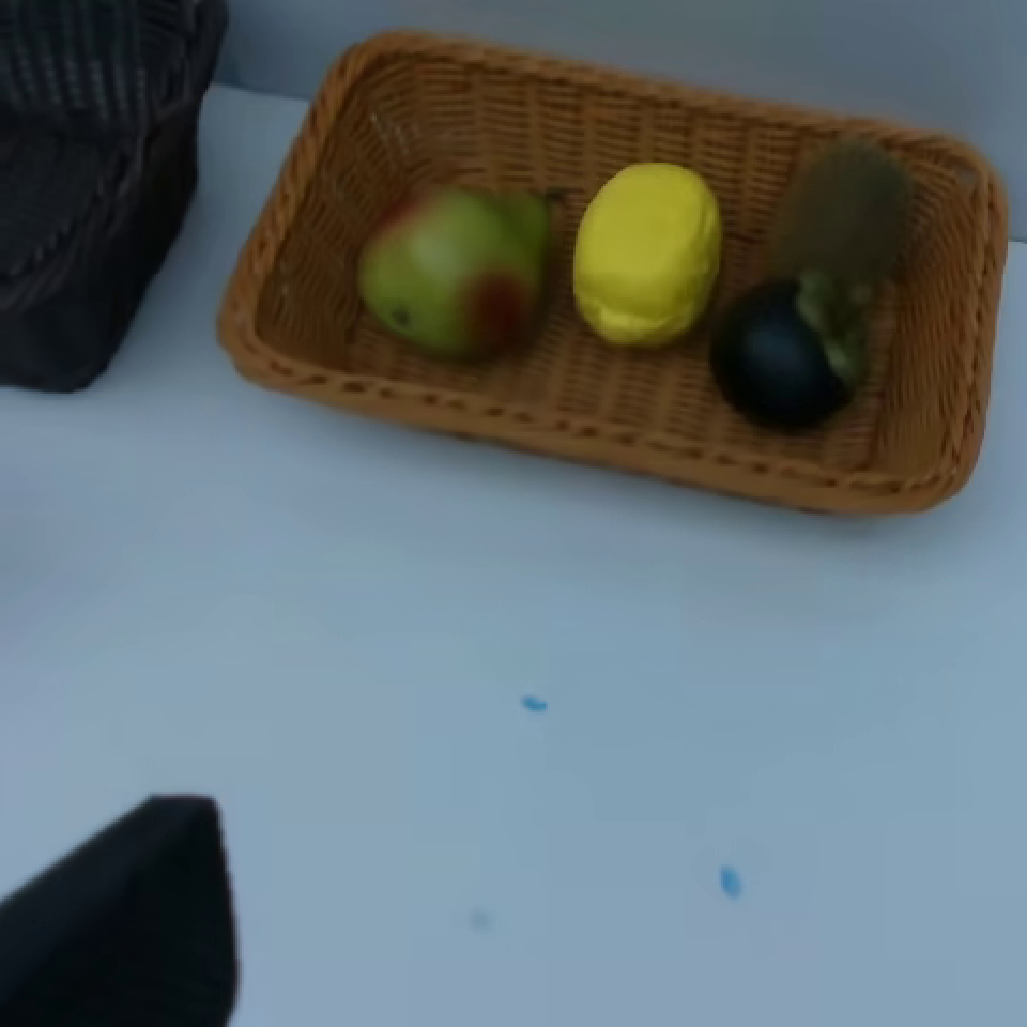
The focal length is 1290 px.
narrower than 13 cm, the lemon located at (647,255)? Yes.
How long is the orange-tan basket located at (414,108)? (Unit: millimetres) 306 mm.
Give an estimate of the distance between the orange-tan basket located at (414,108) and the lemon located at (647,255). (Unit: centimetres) 14.8 cm.
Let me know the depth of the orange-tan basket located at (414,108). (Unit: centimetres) 60.6 cm.
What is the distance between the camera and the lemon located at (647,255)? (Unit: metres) 0.548 m.
